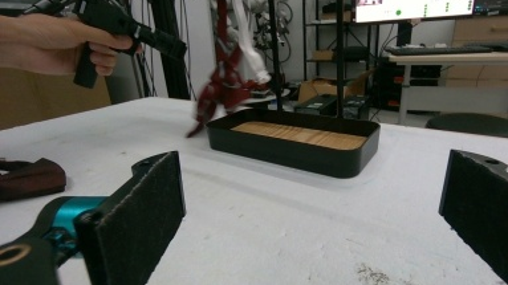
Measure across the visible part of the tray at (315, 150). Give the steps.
Real size ≈ 19.5 cm
Opposite edges: (209, 131), (376, 152)
Apparent size = √((376 - 209)² + (152 - 131)²) = 168 px
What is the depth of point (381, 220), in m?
0.215
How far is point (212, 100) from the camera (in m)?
0.370
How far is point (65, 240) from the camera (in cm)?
6.5
